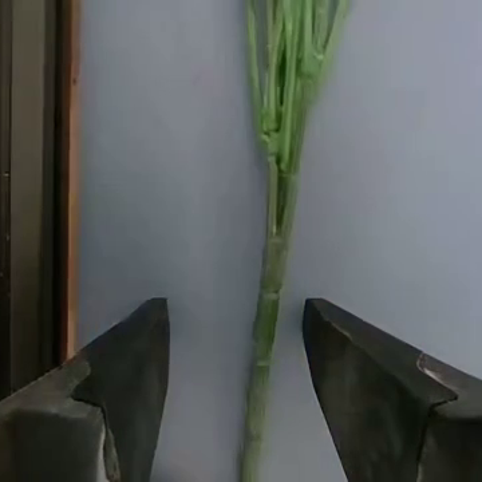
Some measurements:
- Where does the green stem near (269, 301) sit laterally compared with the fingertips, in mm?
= right by 8
